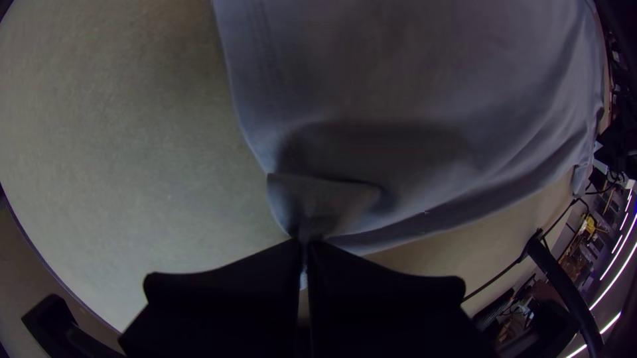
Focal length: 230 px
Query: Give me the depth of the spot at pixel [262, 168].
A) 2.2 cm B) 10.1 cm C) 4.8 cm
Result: B)
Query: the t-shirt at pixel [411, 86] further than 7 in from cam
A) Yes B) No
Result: B)
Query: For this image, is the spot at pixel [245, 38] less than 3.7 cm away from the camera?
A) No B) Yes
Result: A)
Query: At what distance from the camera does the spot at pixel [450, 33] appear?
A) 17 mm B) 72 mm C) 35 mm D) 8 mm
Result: B)
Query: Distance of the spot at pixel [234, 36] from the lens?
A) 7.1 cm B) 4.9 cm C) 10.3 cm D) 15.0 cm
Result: A)
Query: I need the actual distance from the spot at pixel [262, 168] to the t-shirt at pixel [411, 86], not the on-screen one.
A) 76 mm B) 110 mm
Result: A)
